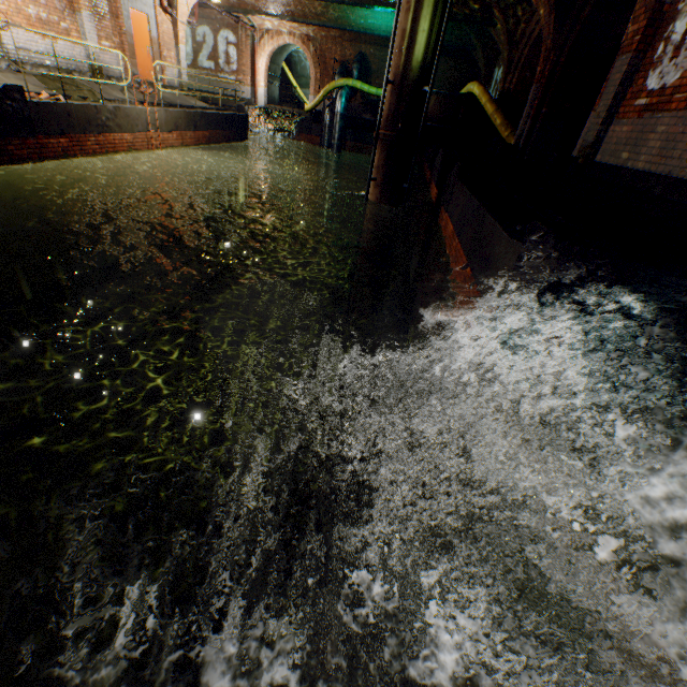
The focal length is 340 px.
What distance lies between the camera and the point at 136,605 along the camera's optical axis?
484cm

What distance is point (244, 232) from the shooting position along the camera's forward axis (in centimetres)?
1756

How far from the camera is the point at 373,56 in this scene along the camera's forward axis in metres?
21.5

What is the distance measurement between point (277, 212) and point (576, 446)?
73.9 ft

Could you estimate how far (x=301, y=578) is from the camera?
5066 mm

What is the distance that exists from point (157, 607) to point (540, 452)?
18.5ft

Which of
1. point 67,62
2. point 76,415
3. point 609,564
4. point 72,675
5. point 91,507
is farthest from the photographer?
point 67,62

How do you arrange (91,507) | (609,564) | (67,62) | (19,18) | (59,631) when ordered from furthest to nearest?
(67,62), (19,18), (91,507), (59,631), (609,564)

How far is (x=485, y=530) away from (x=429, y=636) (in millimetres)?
1887

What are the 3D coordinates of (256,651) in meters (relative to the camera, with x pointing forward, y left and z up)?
(4.38, 1.12, -3.92)

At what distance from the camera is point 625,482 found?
1651 millimetres

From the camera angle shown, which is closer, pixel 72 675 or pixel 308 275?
pixel 72 675

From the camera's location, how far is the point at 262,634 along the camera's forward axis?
178 inches

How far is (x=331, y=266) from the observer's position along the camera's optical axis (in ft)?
54.0

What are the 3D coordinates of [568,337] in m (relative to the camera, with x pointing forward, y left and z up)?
(1.97, -1.29, 0.03)

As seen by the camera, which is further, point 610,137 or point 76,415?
point 76,415

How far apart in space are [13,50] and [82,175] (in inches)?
142

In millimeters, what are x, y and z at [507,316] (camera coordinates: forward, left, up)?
(2918, -1391, 233)

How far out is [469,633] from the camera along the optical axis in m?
3.00

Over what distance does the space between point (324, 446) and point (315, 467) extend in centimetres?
55

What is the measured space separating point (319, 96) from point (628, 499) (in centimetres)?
2504

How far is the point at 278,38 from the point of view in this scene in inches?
856

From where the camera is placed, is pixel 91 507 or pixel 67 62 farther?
pixel 67 62
